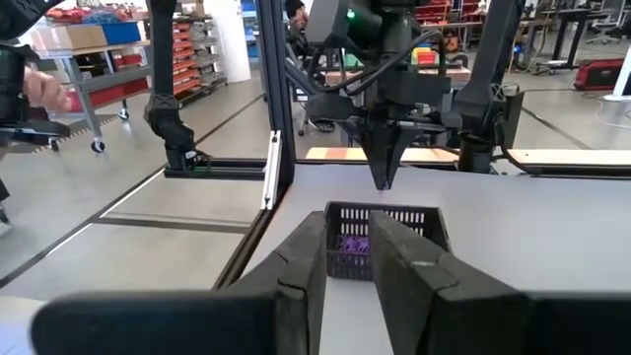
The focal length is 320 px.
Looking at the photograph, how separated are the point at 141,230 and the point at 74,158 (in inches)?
69.48

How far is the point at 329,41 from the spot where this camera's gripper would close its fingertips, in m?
0.259

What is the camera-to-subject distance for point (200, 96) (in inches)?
196.22

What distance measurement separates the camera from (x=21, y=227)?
203.1cm

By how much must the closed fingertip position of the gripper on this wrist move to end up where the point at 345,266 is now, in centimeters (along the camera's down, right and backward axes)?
(8.9, 2.5, -26.6)

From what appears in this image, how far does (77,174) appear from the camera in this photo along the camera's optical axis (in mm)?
2719

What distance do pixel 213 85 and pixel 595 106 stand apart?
4.972m

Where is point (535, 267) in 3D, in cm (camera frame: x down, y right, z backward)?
(11.2, 26.5, -38.1)

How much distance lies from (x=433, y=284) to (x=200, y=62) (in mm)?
5417

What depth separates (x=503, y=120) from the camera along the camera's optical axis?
532 millimetres

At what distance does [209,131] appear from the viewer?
3430 millimetres

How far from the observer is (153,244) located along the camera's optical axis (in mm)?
1774

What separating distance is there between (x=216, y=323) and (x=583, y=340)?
0.041 meters

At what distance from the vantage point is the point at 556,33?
4.513 metres

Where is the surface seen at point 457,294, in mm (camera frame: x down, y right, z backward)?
(21, 25, -57)

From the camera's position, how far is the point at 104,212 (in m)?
2.131

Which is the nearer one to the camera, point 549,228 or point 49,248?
point 549,228

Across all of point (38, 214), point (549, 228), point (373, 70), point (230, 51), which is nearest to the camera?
point (373, 70)

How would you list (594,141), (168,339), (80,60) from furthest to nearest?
(80,60), (594,141), (168,339)

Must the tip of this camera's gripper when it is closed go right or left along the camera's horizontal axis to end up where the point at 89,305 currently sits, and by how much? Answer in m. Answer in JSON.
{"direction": "left", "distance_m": 0.035}

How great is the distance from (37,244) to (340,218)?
7.232 ft

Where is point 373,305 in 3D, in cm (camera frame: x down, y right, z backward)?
(14.3, 6.4, -35.1)

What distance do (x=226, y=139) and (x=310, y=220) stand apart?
3236 millimetres

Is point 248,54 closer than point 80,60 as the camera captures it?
No

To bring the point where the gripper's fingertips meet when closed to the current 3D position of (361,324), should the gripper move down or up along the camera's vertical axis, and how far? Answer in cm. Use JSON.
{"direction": "down", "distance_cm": 13.6}

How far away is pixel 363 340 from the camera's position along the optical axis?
0.313 metres

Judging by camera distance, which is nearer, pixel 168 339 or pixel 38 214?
pixel 168 339
